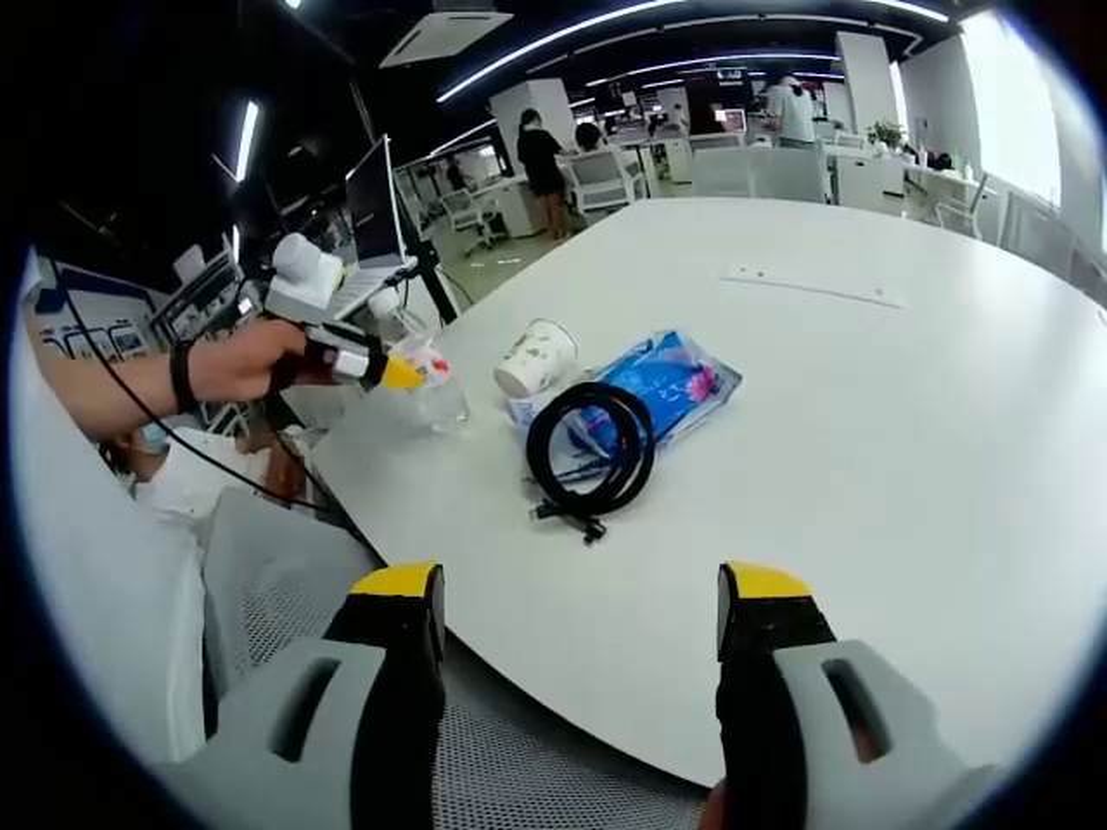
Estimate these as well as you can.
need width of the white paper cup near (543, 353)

59 mm

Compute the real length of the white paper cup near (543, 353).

96 mm

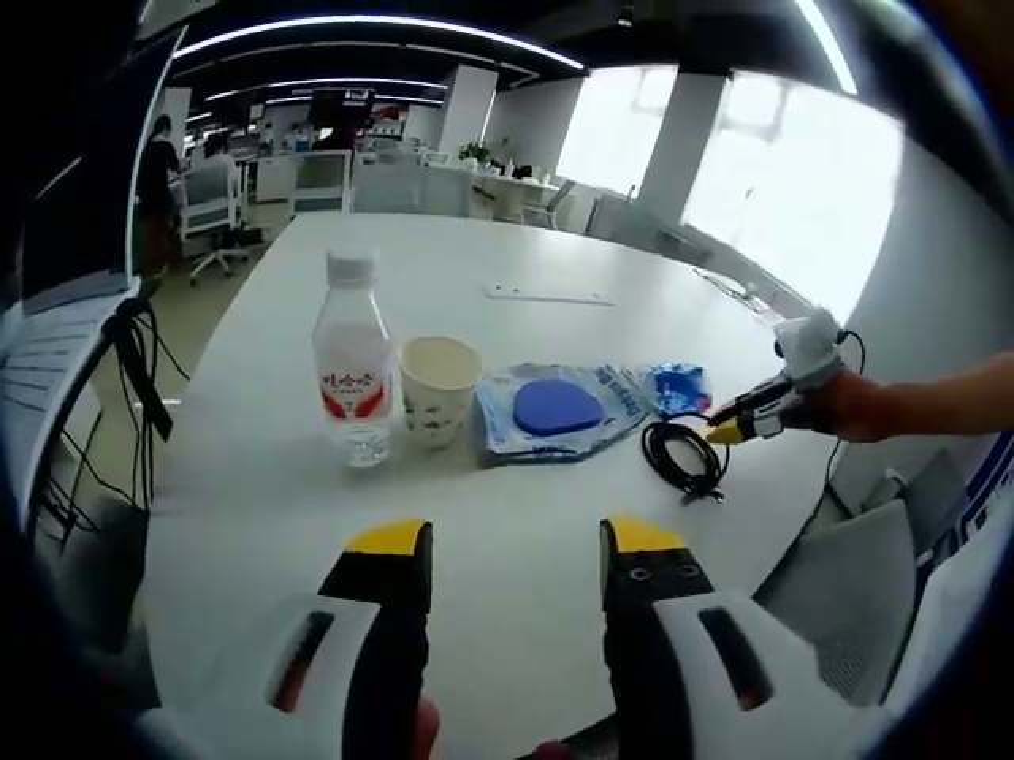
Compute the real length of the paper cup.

95 mm

